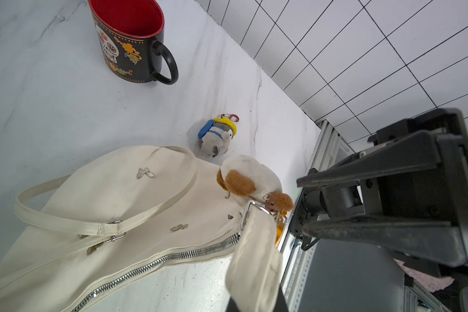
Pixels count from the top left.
Quick question, how long is the small plush toy at pixel [216, 134]? (Unit: inches) Roughly is fine. Leave out the unit.
Answer:
4
Please determine how far apart the small plush toy at pixel [216, 134] and the strap at pixel [43, 220] are. (Unit: inches) Roughly is fine. Leave out the unit.
Answer:
11
Would you say the small plush toy at pixel [216, 134] is wider than 1 inch?
Answer:
Yes
